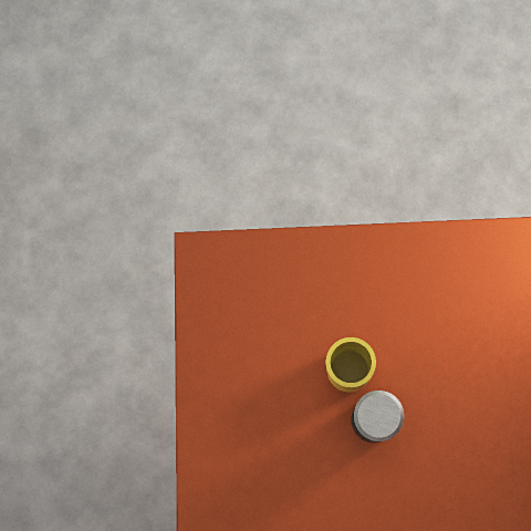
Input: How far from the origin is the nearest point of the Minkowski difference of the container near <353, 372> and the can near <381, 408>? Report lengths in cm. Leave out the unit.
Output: 1.3
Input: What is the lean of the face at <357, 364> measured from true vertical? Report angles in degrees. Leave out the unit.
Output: 89
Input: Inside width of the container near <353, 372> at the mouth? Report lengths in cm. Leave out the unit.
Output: 4.6
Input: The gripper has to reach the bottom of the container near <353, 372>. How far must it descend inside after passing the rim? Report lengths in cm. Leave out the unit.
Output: 8.4
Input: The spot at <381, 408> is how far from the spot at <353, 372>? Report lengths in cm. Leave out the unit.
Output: 14.3
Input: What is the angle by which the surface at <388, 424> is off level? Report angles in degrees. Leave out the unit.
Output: 0
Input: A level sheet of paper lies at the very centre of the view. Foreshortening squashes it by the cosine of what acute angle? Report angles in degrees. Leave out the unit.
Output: 13
